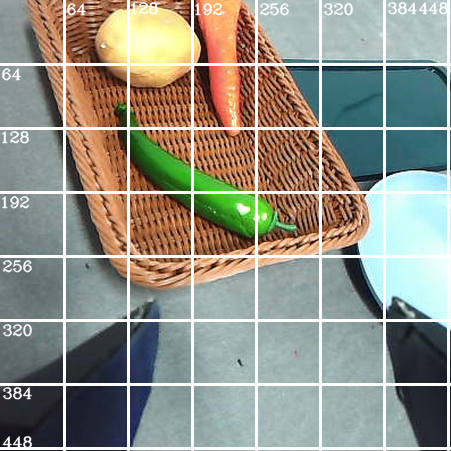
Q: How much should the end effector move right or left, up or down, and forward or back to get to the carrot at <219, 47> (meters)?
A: left by 0.047, then up by 0.049, then forward by 0.352
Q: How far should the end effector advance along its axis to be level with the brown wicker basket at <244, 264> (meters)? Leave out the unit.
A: 0.177
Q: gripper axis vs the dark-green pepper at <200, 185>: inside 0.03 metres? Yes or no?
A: No
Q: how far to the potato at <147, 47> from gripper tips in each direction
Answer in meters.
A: left by 0.099, then up by 0.051, then forward by 0.306
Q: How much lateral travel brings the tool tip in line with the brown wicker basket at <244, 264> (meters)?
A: left by 0.019
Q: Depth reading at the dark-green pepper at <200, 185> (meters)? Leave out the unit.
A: 0.371
